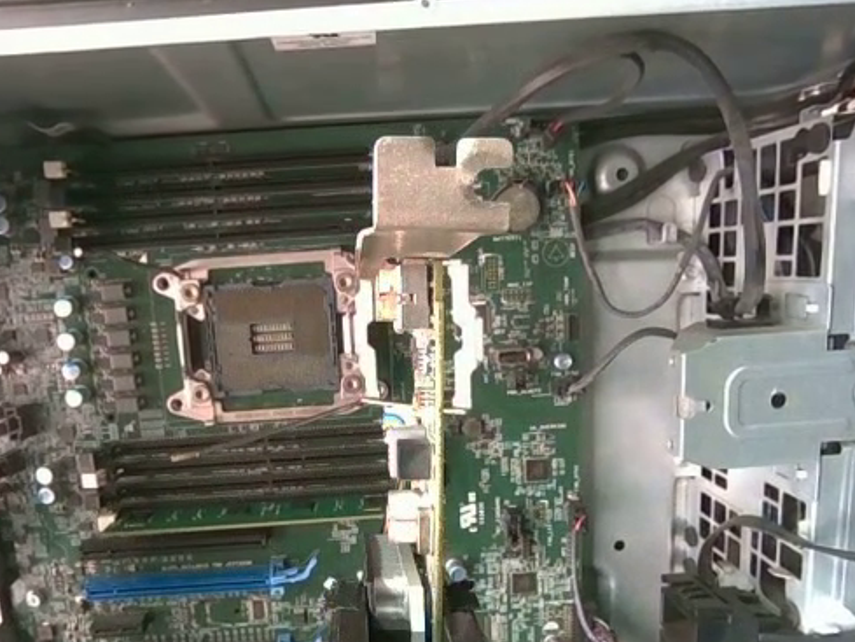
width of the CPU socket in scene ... 8.5 centimeters.
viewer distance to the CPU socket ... 31.7 centimeters.
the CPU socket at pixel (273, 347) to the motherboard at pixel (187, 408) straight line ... 4.9 centimeters.
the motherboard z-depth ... 32.1 centimeters.
